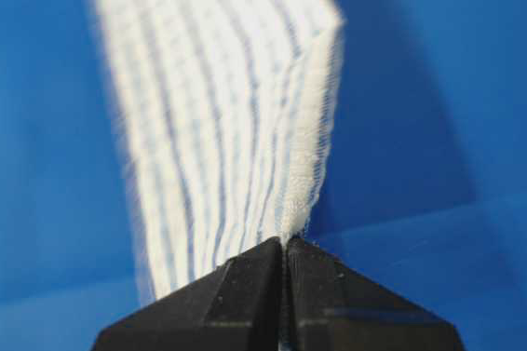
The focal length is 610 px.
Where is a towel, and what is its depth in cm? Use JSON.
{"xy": [225, 130], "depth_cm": 29.6}
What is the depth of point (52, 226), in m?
0.306
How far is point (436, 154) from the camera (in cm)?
28.9
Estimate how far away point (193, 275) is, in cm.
28.2
